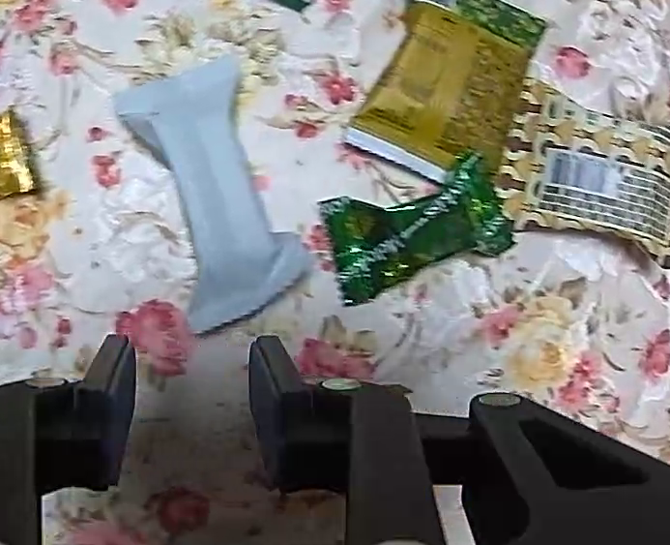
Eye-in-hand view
What is the Euclidean distance between the patterned packet at 598,176 and point 218,76 (metres)? Format: JSON
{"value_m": 0.124}
What is the depth value of the patterned packet at 598,176 (metres)? Format: JSON
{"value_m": 0.216}
Where along the depth axis is point 387,65, counting from the camera (metres)? Format: JSON
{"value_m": 0.222}
Distance of the yellow-green packet at 450,75 from the lens (metres)? Format: JSON
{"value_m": 0.218}
Give the 3D distance separating the green candy at 416,228 and the yellow-green packet at 450,75. Use metres. Format: JSON
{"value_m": 0.050}
Say the depth of the green candy at 416,228. Use metres. Format: JSON
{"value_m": 0.210}
